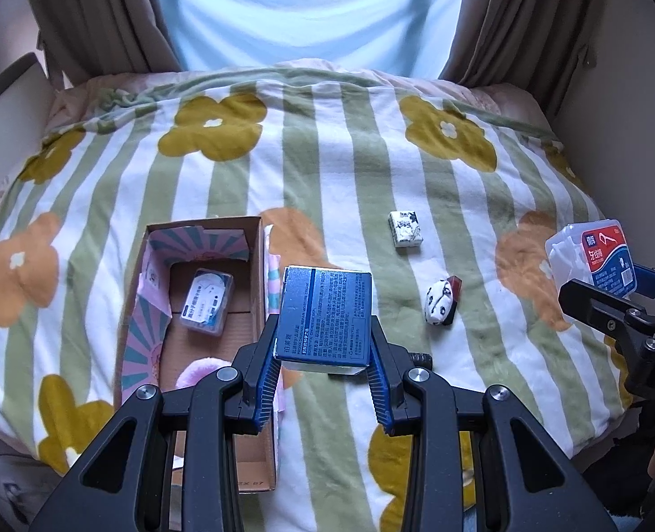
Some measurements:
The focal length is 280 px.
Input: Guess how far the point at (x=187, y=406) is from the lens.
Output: The depth of the point at (x=187, y=406) is 6.7 cm.
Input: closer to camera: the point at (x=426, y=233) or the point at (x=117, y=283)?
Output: Between the point at (x=426, y=233) and the point at (x=117, y=283), the one that comes first in depth is the point at (x=117, y=283).
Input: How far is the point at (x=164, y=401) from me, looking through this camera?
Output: Judging by eye, the point at (x=164, y=401) is 6.6 cm from the camera.
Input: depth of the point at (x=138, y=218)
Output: The camera sees the point at (x=138, y=218) at a depth of 41.5 cm.
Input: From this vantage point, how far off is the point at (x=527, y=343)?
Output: Along the camera's viewing axis, the point at (x=527, y=343) is 38.5 cm out.
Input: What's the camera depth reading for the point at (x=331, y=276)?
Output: The point at (x=331, y=276) sits 10.4 cm from the camera.
